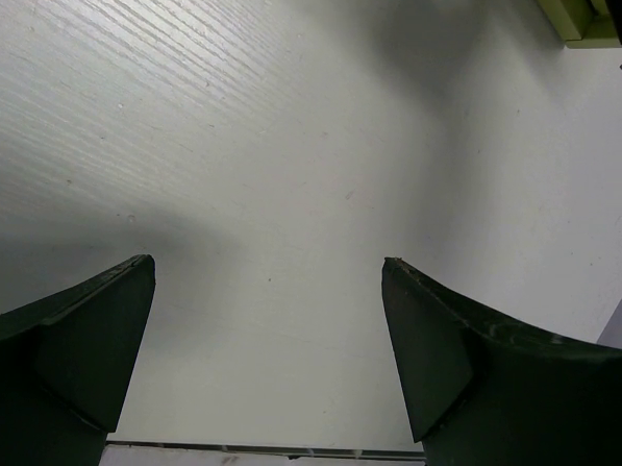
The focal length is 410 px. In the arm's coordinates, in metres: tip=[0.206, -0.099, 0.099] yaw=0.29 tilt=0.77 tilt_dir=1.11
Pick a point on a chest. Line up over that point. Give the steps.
Chest: at (570, 2)
Spot straight below the gripper: (180, 202)
Offset right in the picture ≈ 0.301 m
Offset up in the picture ≈ 0.115 m
Picture right, in the arm's axes = (cos(yaw), sin(yaw)) = (cos(0.29), sin(0.29)) = (0.958, 0.286)
Picture up, in the arm's axes = (-sin(yaw), cos(yaw)) = (-0.286, 0.958)
Move = offset right × picture right + offset up × picture up = 0.301 × (0.958, 0.286) + 0.115 × (-0.286, 0.958) = (0.255, 0.196) m
Target = tip + move = (0.206, -0.099) + (0.255, 0.196) = (0.461, 0.097) m
Length of the move = √(0.255² + 0.196²) = 0.322 m
Already lined up (within 0.02 m)? 0.322 ≥ 0.02, so no
